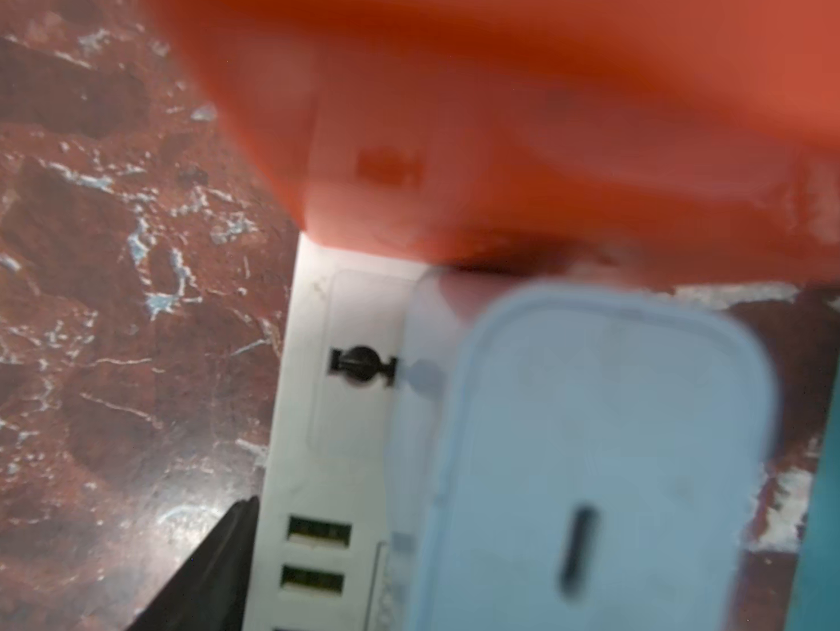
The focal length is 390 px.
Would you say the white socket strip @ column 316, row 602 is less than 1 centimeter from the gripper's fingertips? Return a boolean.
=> False
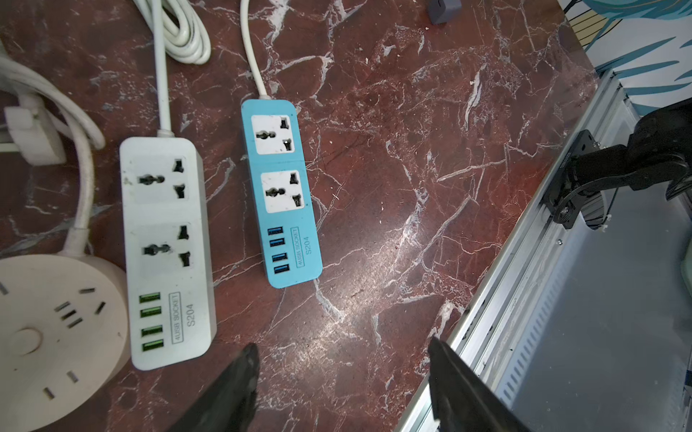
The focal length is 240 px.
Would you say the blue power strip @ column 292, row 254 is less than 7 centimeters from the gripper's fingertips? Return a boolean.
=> False
